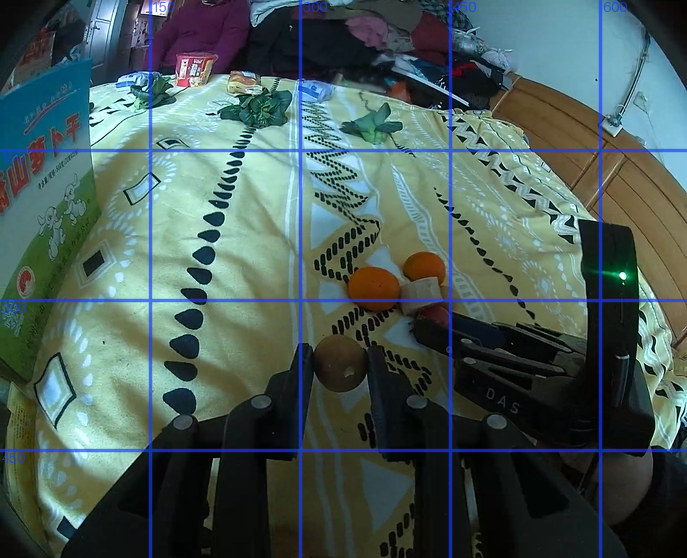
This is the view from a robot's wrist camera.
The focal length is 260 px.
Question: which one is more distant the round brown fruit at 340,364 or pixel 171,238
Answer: Pixel 171,238.

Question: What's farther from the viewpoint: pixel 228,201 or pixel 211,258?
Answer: Pixel 228,201.

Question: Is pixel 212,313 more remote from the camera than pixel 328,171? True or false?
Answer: False.

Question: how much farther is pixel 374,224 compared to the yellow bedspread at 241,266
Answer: 6.3 centimeters.

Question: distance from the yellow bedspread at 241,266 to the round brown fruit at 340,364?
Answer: 10.9 centimeters.

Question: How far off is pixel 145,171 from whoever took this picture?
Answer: 19.3 centimeters.

